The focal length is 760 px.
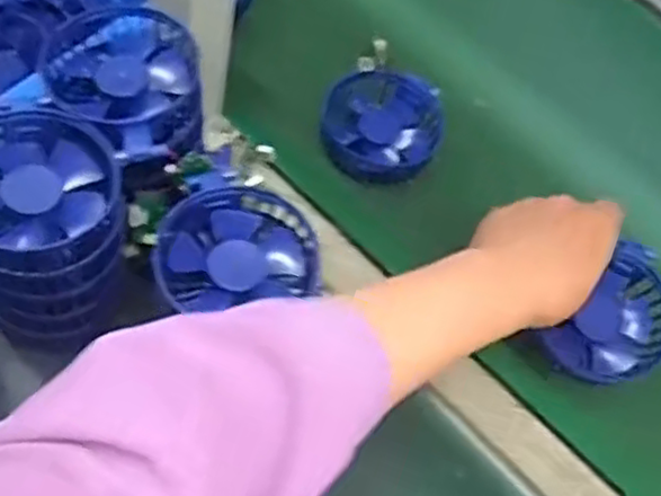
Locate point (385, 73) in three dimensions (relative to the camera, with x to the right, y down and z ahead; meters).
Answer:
(0.040, -0.130, 0.603)

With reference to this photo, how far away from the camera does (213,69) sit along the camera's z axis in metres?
0.520

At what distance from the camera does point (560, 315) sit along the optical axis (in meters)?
0.446

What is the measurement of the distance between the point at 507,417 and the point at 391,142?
0.721 ft

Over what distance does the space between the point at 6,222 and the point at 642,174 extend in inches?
21.90

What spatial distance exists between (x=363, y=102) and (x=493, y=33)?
0.702 feet

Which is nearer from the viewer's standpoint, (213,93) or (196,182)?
(196,182)

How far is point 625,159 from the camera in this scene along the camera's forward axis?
2.378 feet

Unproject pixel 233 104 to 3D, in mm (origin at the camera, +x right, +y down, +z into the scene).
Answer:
(-75, -108, 589)

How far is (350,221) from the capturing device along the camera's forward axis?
562 millimetres

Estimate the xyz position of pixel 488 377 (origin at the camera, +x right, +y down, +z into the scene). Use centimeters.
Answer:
(10.1, 8.5, 50.6)

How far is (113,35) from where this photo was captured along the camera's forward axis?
46.2 centimetres

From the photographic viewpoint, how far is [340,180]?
23.16 inches

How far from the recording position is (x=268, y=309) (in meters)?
0.323

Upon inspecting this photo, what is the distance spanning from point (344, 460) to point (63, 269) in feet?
0.585

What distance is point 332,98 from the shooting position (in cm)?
58.8

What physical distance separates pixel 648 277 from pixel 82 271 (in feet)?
1.175

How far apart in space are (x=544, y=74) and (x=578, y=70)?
3.0cm

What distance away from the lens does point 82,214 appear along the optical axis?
0.389m
